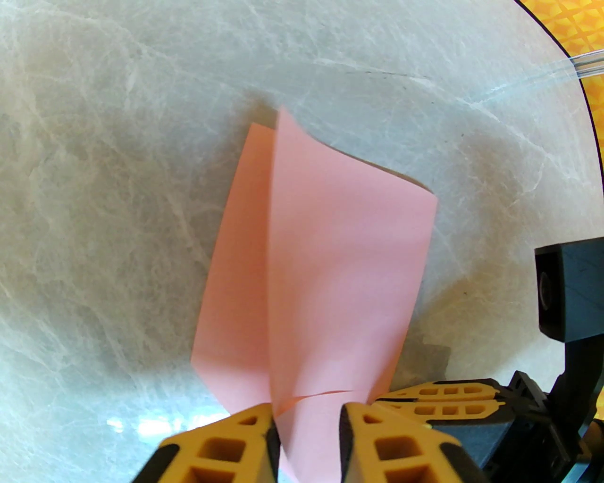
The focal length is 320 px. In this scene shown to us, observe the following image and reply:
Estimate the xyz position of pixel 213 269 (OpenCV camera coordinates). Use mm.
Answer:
(-33, 6, 115)

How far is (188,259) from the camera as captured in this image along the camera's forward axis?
11.2 cm

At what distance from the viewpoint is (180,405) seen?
111 mm

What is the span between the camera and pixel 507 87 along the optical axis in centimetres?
18.5

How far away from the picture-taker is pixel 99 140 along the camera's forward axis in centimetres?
9.6

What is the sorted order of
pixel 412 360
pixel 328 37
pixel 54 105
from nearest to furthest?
pixel 54 105
pixel 328 37
pixel 412 360

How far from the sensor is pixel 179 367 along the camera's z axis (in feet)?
0.366

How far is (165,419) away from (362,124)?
0.156 m

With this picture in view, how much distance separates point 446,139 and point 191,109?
13.4 cm

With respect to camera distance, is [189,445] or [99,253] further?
[99,253]

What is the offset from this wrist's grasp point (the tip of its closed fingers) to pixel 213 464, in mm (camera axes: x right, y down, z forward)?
(-14, 1, -36)

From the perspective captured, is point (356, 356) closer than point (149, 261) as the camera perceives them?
No

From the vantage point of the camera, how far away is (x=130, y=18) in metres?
0.093

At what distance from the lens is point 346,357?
137mm

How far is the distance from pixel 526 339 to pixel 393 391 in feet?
0.483

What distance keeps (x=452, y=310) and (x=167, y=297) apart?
0.145 m

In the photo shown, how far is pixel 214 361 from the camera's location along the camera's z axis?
117mm

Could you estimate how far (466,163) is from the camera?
6.41 inches

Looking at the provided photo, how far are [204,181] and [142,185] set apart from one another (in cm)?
2.4

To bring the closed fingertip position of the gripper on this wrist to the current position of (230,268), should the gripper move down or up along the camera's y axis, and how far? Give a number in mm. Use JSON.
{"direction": "up", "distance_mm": 40}

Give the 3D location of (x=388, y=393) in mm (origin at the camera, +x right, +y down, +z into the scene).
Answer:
(45, 72, 147)

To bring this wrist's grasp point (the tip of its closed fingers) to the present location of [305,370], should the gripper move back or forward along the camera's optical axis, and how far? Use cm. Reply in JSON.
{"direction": "forward", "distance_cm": 3.8}

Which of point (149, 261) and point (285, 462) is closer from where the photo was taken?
point (149, 261)

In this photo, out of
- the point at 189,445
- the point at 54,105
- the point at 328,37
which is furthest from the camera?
the point at 328,37

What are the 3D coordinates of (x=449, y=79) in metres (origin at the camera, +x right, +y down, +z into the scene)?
(0.093, -0.108, 0.158)

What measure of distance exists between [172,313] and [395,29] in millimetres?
188

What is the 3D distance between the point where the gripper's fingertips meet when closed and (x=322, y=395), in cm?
4.8
